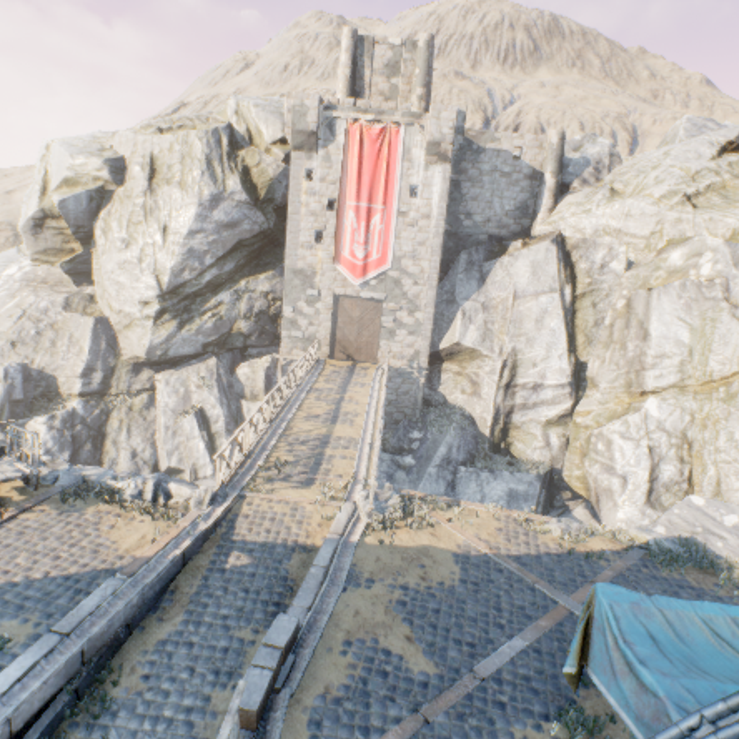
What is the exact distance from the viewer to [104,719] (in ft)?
30.0

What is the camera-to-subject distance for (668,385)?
24.1 m

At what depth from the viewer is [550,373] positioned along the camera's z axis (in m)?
29.2

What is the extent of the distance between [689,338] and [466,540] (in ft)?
55.0

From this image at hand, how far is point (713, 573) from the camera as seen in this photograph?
13458 millimetres

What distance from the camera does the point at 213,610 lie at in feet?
37.4

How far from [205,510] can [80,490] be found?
11.6 feet

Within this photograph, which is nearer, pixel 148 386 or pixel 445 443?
pixel 445 443

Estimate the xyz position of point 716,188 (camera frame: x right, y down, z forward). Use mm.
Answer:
(18367, -9575, 28291)

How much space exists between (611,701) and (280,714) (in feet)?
16.0

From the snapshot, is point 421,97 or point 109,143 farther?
point 109,143

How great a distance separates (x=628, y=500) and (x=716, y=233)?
1417 centimetres

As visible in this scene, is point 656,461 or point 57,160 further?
point 57,160

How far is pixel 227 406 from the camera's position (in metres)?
32.3

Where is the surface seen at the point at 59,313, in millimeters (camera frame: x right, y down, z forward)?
(-20063, -3617, 34262)

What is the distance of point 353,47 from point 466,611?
1314 inches

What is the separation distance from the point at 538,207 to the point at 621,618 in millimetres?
29737

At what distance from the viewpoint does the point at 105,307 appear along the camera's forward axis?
112ft

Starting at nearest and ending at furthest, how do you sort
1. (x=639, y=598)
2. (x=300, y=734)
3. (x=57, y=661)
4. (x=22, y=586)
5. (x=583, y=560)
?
1. (x=639, y=598)
2. (x=300, y=734)
3. (x=57, y=661)
4. (x=22, y=586)
5. (x=583, y=560)

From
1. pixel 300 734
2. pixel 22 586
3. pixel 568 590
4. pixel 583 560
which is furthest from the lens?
pixel 583 560

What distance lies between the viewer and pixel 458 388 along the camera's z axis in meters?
32.0

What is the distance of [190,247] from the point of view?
31.2 meters

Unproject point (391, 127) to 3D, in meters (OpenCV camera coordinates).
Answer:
(1.23, -13.36, 29.30)
